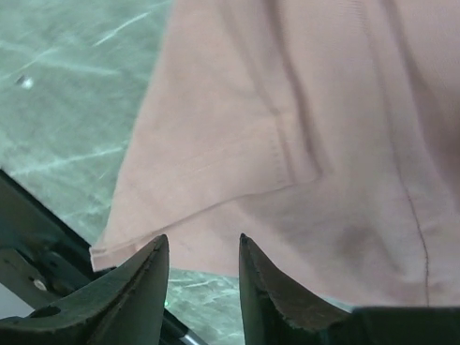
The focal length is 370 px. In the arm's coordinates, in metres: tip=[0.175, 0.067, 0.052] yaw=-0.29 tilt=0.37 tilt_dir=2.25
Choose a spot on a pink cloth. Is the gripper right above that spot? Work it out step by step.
Pink cloth: at (323, 116)
Where the gripper would land: (231, 184)
Gap right in the image: about 0.038 m
Gap up in the image: about 0.042 m
Image right, in the arm's axes = (cos(yaw), sin(yaw)) = (cos(-0.29), sin(-0.29)) = (0.958, -0.286)
Image up, in the arm's axes = (-sin(yaw), cos(yaw)) = (0.286, 0.958)
Move = gap right * image right + gap up * image up = 0.038 * (0.958, -0.286) + 0.042 * (0.286, 0.958) = (0.048, 0.029) m
Target = tip + move = (0.175, 0.067) + (0.048, 0.029) = (0.223, 0.096) m
Distance to move = sqrt(0.048^2 + 0.029^2) = 0.056 m
Lined up (within 0.02 m)? 0.056 >= 0.02, so no
